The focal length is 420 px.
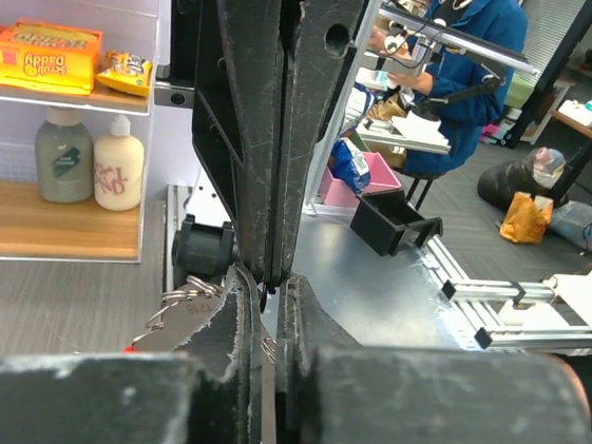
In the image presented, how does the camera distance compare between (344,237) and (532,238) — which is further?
(532,238)

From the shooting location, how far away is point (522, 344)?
2.355ft

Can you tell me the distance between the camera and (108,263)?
24.18 inches

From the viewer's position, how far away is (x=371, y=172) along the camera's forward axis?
1036 millimetres

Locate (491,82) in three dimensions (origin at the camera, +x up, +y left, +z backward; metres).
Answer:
(0.415, -0.581, -1.257)

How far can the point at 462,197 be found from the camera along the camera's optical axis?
3.355 metres

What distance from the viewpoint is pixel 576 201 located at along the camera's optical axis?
3285mm

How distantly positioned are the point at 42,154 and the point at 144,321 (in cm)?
30.0

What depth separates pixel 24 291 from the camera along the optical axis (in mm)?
532

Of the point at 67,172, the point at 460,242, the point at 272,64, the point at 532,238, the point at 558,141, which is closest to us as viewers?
the point at 272,64

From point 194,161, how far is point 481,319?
0.615 m

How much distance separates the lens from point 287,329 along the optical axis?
0.092 meters

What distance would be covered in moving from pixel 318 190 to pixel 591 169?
3.552 meters

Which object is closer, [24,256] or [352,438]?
[352,438]

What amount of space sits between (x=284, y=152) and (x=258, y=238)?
2.8 centimetres

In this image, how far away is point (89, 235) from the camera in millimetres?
629

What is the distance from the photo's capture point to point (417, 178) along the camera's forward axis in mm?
1654

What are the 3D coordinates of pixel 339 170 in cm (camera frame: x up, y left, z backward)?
(11.2, -9.3, -90.7)

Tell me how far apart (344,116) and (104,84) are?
487 mm

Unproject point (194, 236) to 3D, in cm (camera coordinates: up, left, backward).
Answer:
(-1.8, 12.6, -51.0)

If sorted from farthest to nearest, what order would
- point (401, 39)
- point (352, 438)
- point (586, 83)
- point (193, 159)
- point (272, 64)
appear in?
point (586, 83) → point (401, 39) → point (193, 159) → point (272, 64) → point (352, 438)

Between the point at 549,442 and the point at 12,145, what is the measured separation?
2.666 ft
